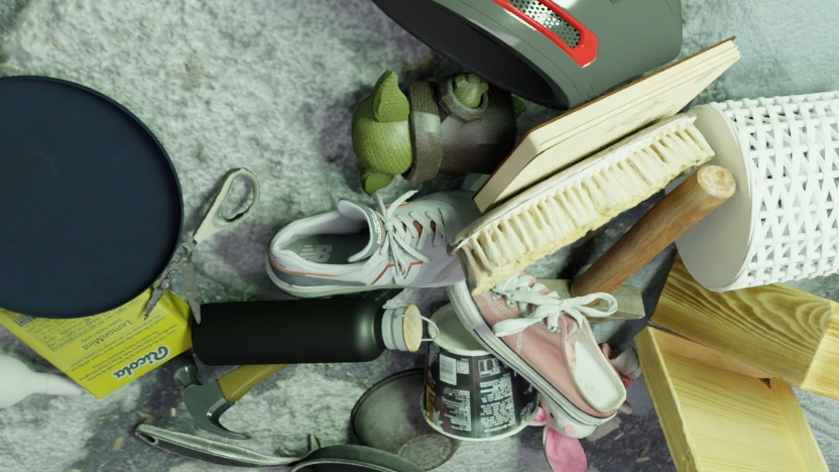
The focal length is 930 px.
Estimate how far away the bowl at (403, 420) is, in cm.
110.0
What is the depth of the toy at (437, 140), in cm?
81.0
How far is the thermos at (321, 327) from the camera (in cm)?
86.5
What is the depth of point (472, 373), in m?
0.95
